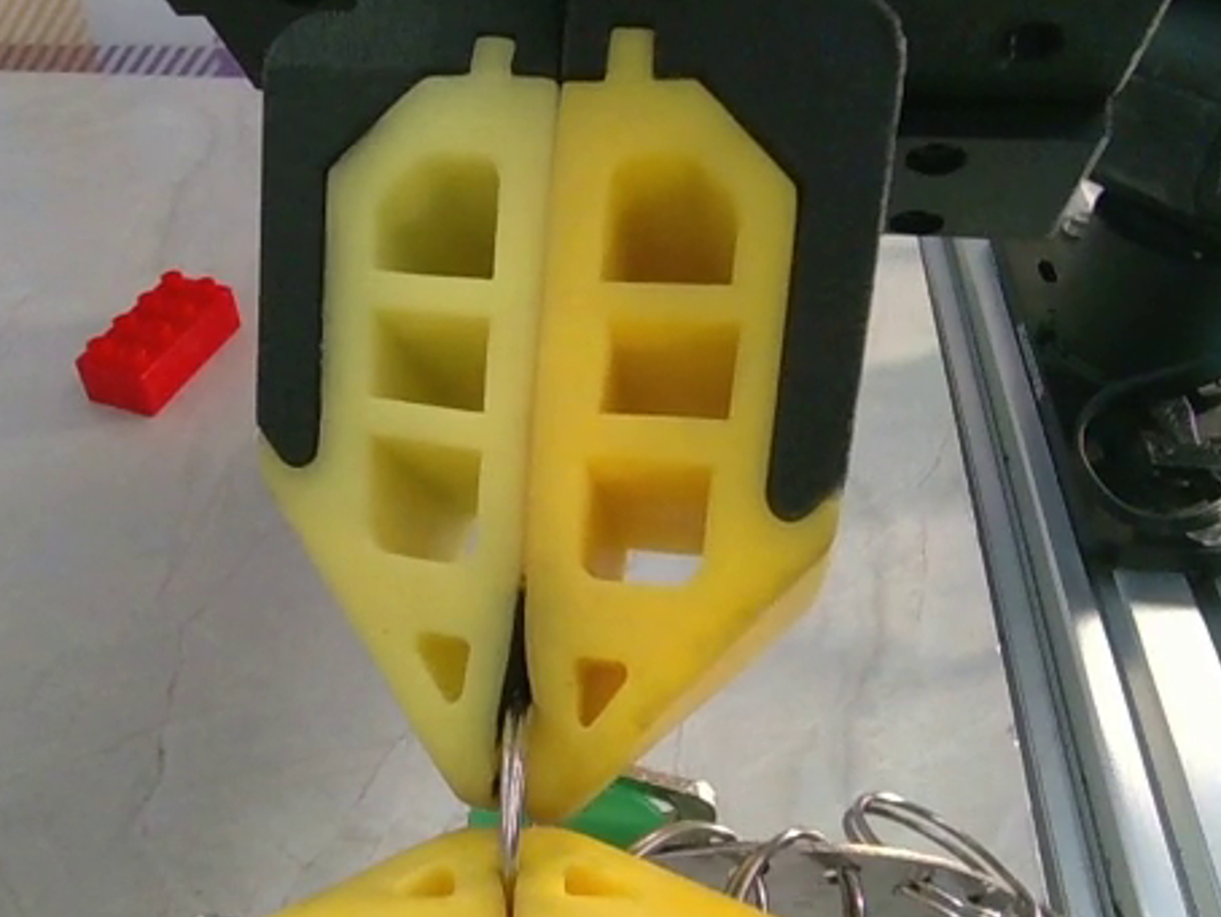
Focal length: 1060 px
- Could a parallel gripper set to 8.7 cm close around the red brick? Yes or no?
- Yes.
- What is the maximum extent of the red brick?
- 6.8 cm.
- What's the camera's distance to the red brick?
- 40.4 cm.
